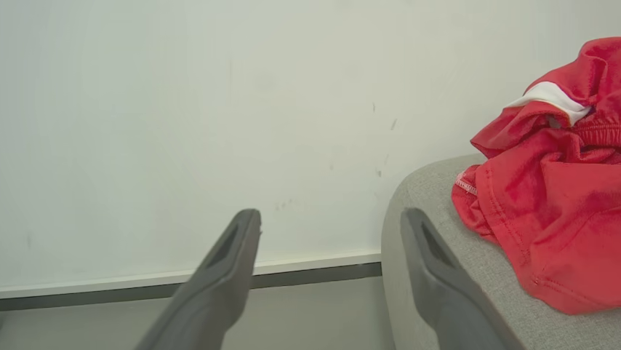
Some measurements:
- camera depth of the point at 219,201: 28.3 inches.
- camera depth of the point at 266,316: 28.5 inches.
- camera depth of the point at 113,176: 28.0 inches.
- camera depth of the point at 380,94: 24.2 inches.
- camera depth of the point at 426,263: 3.2 inches.
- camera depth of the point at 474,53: 22.8 inches.
